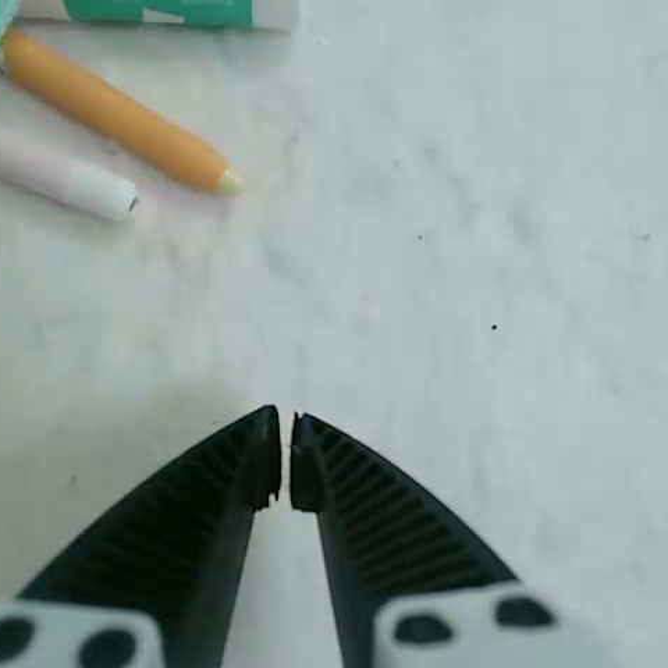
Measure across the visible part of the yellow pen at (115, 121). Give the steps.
Real size: about 1.2 cm
Edge pixels: (106, 137), (130, 98)
Size in pixels = sqrt((130 - 106)^2 + (137 - 98)^2) = 46 px
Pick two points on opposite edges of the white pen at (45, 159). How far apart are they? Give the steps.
Real size: about 1.4 cm
Edge pixels: (31, 191), (53, 142)
Size in pixels = sqrt((53 - 31)^2 + (191 - 142)^2) = 54 px
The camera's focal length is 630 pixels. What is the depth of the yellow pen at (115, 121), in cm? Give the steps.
Distance = focal length * real size / size in pixels = 630 * 1.2 / 46 = 16.4 cm
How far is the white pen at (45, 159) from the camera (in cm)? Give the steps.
Distance = focal length * real size / size in pixels = 630 * 1.4 / 54 = 16.3 cm
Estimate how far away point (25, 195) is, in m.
0.164
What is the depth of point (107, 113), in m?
0.162
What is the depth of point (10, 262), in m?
0.159
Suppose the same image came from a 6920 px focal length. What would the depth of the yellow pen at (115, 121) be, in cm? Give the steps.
Distance = focal length * real size / size in pixels = 6920 * 1.2 / 46 = 180.5 cm
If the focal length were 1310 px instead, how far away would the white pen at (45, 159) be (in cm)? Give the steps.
Distance = focal length * real size / size in pixels = 1310 * 1.4 / 54 = 34.0 cm
